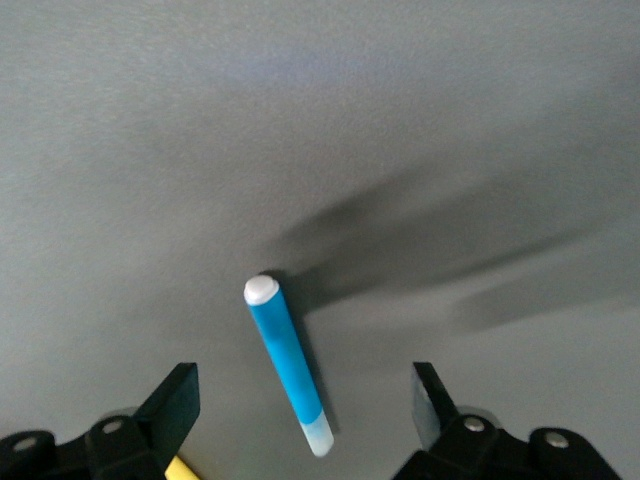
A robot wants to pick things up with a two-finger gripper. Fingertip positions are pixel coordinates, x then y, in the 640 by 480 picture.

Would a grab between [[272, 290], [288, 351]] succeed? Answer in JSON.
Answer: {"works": false, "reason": "too_narrow"}

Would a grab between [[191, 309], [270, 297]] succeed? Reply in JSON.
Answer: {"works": false, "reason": "finger_hits_object"}

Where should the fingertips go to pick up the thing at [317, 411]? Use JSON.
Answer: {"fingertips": [[265, 376], [335, 374]]}

